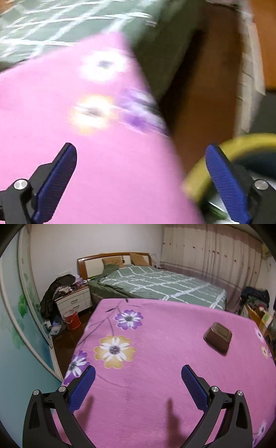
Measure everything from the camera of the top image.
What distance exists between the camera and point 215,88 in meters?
1.318

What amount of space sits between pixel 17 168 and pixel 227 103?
1.264 metres

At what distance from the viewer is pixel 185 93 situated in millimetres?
1332

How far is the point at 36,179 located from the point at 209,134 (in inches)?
43.84

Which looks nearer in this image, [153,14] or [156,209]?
[156,209]

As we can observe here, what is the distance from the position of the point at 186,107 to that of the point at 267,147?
1045 mm

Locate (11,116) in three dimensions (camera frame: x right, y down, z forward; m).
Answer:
(-0.196, 0.012, 0.252)

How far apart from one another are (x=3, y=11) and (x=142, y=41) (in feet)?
6.232

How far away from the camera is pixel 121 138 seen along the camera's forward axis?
20.3 cm

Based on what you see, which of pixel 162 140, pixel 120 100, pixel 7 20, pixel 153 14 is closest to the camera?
pixel 162 140

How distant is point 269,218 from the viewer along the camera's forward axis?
50mm

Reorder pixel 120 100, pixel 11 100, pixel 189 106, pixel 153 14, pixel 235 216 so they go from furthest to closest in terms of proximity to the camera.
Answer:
1. pixel 189 106
2. pixel 153 14
3. pixel 11 100
4. pixel 120 100
5. pixel 235 216

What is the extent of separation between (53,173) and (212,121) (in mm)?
1171

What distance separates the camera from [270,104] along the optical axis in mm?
468

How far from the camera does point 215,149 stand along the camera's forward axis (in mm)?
101

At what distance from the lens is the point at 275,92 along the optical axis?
0.439 m

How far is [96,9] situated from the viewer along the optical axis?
1047mm

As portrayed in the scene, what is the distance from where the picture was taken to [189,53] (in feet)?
5.406

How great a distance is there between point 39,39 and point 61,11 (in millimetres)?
494

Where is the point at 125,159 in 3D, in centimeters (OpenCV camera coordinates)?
(-1.2, 4.7, 18.7)

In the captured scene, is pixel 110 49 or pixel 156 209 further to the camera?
pixel 110 49

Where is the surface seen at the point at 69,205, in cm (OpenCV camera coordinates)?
(-6.5, 9.1, 16.1)

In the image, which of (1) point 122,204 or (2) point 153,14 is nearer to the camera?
(1) point 122,204
